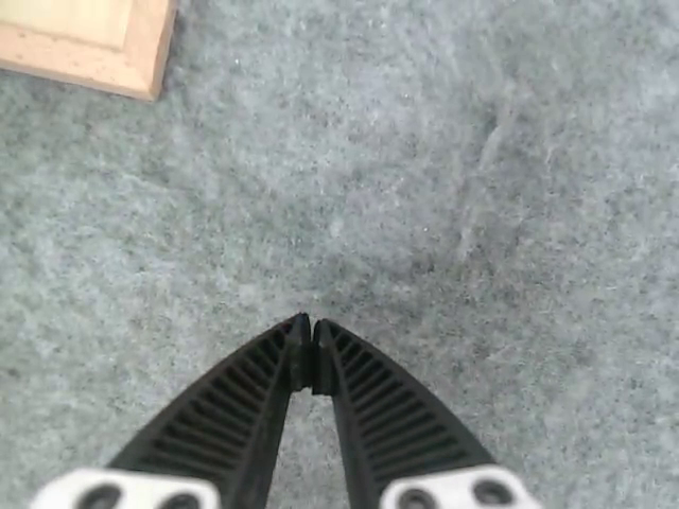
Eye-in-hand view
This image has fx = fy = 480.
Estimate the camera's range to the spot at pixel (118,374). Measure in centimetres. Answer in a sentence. The spot at pixel (118,374) lies at roughly 15 centimetres from the camera.
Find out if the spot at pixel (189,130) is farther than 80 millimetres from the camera Yes
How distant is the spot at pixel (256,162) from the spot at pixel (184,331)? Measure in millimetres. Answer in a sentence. The segment joining the spot at pixel (184,331) and the spot at pixel (256,162) has a length of 58 millimetres.
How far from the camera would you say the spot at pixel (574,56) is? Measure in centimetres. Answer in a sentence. The camera sees the spot at pixel (574,56) at a depth of 17 centimetres.
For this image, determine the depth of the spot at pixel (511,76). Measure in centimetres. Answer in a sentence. The camera sees the spot at pixel (511,76) at a depth of 17 centimetres.
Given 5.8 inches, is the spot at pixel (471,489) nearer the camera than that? Yes
